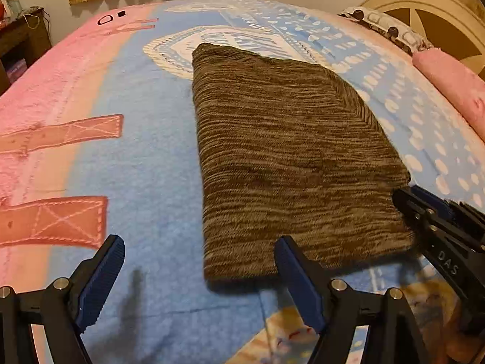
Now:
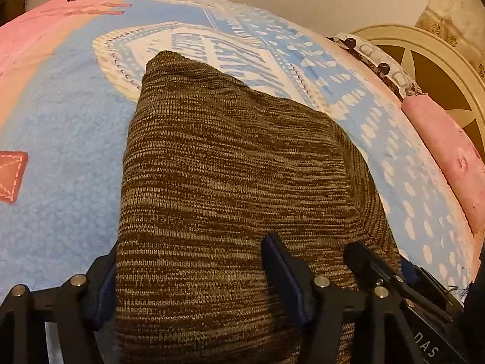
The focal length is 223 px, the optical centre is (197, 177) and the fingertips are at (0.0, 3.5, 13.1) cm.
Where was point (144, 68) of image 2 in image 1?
[189, 57]
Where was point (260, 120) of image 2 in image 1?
[270, 71]
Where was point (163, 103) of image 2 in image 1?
[210, 69]
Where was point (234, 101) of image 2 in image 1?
[252, 63]
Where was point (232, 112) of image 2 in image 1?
[252, 69]
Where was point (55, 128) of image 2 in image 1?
[135, 101]
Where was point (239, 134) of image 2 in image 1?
[258, 78]
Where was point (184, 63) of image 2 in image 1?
[217, 47]
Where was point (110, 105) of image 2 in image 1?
[171, 83]
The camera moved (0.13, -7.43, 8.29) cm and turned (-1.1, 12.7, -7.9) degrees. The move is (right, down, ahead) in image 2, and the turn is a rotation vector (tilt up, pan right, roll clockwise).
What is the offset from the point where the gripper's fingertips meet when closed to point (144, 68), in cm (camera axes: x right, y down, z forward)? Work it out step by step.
Match in image 1: (189, 57)
Lens distortion: too large to triangulate
Depth ~ 22.6 cm
Right of the camera ~ -6.1 cm
Down from the camera ~ -12.4 cm
Offset = (right, down, depth) - fingertips = (-6.1, -12.4, 22.6) - (0.0, 3.5, 13.1) = (-6.1, -15.9, 9.5) cm
Between the fingers? no
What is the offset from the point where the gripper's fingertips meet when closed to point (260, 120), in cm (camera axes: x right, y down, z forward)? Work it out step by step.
Match in image 1: (270, 71)
Lens distortion: too large to triangulate
Depth ~ 15.0 cm
Right of the camera ~ 4.5 cm
Down from the camera ~ -4.1 cm
Offset = (right, down, depth) - fingertips = (4.5, -4.1, 15.0) - (0.0, 3.5, 13.1) = (4.5, -7.6, 1.9) cm
Between the fingers? no
